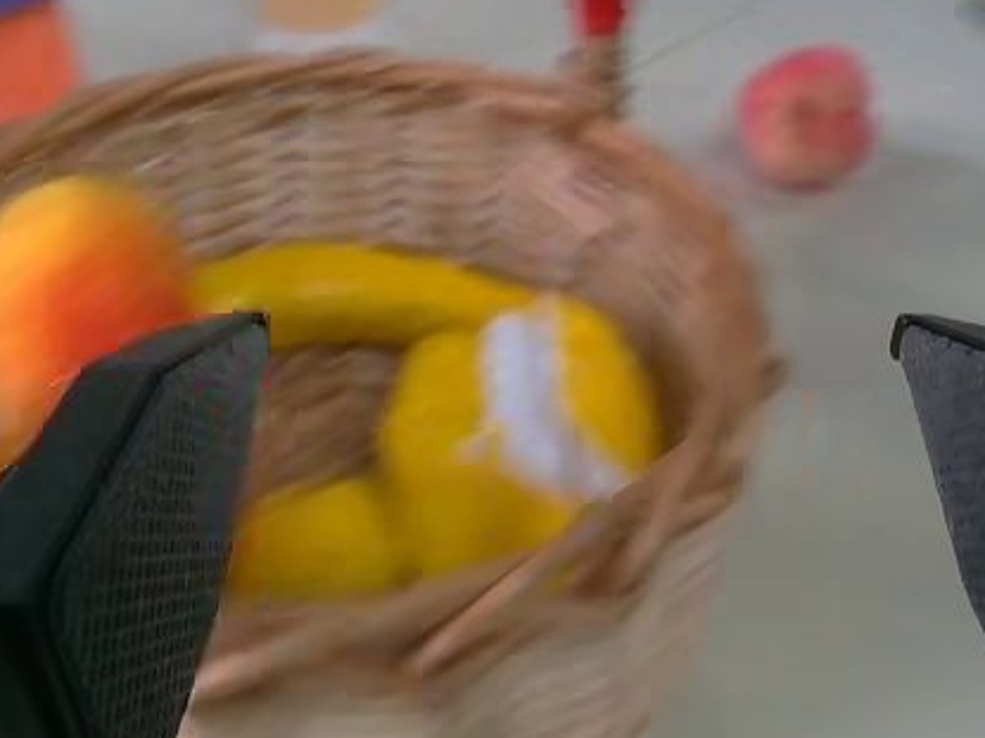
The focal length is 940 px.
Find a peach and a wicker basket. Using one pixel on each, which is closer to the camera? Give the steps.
Peach: pixel (805, 117), depth ≈ 39.3 cm
Wicker basket: pixel (618, 214), depth ≈ 25.4 cm
Depths: 25.4 < 39.3
Answer: wicker basket
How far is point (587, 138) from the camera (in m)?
0.254
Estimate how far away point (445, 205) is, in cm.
29.1
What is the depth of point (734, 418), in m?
0.170
